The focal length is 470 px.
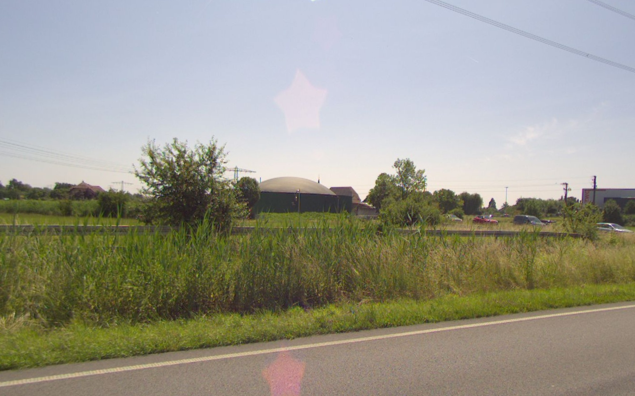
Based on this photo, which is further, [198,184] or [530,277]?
[198,184]

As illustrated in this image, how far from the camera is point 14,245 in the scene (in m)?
7.61

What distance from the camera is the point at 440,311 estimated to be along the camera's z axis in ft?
26.1

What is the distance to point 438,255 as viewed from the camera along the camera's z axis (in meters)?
11.7

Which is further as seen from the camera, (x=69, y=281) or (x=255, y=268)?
(x=255, y=268)

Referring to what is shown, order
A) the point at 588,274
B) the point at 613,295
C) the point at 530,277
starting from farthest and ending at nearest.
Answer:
the point at 588,274
the point at 530,277
the point at 613,295

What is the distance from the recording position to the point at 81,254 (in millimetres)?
7426

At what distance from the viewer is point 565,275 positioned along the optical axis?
42.7 feet

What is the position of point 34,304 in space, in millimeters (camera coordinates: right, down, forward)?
(-4184, 1520, 6798)

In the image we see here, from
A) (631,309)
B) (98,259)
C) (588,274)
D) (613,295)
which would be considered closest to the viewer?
(98,259)

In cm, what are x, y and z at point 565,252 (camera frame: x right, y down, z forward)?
(750, 161, 1421)

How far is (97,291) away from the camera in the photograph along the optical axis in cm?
727

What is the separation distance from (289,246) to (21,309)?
449 centimetres

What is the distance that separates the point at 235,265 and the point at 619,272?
40.7 ft

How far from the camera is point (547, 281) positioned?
37.6ft

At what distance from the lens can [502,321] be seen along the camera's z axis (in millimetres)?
7582

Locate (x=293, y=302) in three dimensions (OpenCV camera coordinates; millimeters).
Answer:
(-435, 1851, 8516)

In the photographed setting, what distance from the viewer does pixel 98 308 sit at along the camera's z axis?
6.97 meters

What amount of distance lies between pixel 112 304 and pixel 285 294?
2956 mm

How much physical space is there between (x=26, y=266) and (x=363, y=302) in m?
6.33

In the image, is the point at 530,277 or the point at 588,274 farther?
the point at 588,274

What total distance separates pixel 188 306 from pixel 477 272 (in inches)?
270

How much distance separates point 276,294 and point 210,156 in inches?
357
